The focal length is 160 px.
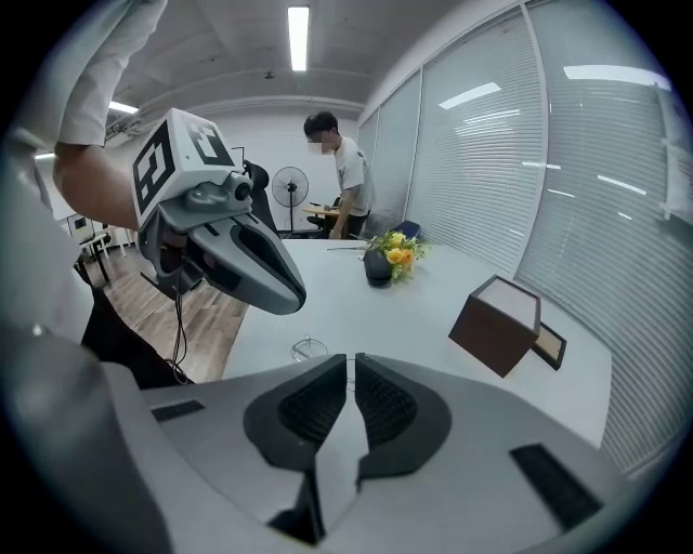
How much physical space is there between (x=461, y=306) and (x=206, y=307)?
5.948 ft

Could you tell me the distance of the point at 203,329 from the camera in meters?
0.99

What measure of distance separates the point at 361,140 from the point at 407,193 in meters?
2.27

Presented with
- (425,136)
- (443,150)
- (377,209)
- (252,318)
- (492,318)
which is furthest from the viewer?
(377,209)

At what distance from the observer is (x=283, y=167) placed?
286.5 centimetres

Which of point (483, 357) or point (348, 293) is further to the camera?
point (348, 293)

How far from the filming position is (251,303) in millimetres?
122

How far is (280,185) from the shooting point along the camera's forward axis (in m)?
2.88

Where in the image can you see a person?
(341, 179)

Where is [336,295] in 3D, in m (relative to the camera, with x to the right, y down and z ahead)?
(-0.033, 0.047, 0.375)

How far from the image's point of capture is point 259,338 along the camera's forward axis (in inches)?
9.56

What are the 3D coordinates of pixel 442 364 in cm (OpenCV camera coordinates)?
(14.7, 14.2, 22.5)

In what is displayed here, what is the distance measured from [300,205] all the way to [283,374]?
3.58m

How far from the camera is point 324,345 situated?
0.25m

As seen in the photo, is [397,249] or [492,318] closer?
[492,318]

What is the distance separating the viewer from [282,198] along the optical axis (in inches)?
117.27

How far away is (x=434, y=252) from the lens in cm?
76.1

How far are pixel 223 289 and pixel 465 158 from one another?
129.3 centimetres
